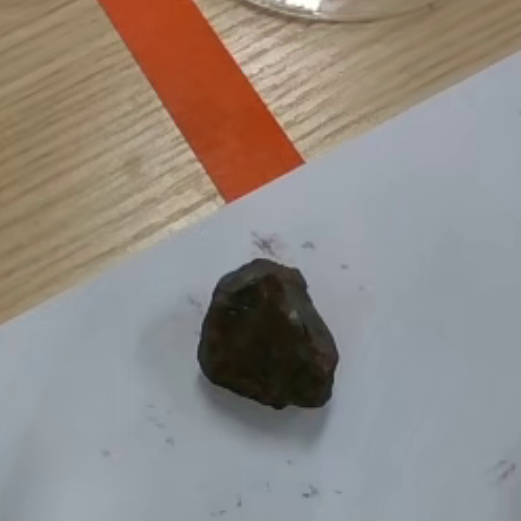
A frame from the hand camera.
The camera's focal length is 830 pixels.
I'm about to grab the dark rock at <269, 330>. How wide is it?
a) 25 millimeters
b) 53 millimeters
a
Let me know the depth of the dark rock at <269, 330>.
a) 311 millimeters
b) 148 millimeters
b
